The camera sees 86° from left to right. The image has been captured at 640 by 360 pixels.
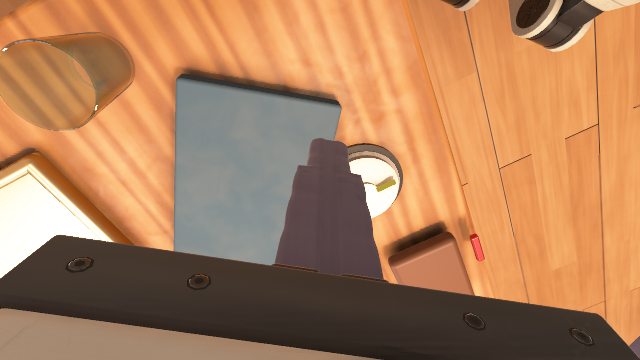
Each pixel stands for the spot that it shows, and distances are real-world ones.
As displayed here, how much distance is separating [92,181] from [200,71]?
20.7 cm

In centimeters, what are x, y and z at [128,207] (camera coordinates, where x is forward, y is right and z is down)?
(46.8, -26.1, 3.8)

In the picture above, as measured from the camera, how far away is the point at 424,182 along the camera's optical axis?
1.671 feet

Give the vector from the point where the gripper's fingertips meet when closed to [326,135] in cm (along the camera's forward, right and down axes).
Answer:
(21.6, 0.4, -4.2)

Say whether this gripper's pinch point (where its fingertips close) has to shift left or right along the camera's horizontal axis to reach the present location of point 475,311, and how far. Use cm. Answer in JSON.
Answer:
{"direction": "right", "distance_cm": 3.1}

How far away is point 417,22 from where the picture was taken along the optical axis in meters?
1.112

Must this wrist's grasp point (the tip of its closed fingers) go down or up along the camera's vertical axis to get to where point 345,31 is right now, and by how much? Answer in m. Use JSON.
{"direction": "up", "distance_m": 0.158}

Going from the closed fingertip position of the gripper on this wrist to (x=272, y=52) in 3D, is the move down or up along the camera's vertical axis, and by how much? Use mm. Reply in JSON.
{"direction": "up", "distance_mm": 134}

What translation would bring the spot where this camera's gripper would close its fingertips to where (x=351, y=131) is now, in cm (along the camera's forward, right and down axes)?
(24.8, 3.8, -5.1)

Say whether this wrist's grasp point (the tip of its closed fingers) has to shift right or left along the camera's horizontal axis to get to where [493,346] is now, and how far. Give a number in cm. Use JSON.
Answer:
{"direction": "right", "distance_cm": 3.0}

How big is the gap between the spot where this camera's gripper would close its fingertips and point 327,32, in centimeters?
24.2

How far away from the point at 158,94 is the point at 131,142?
0.074 m

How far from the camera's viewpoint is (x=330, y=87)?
16.69 inches

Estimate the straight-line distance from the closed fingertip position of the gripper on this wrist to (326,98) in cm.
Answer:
23.3

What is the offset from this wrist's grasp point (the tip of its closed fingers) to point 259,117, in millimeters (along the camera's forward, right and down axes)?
(195, -75, -60)

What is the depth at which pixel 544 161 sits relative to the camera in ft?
4.723

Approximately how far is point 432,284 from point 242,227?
318mm

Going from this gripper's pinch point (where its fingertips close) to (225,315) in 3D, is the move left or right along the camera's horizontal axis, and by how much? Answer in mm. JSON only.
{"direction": "left", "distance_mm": 22}

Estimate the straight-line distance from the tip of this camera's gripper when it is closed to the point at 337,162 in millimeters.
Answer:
38

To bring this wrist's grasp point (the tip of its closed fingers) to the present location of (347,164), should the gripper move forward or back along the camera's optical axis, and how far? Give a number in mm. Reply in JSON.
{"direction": "back", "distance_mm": 36}
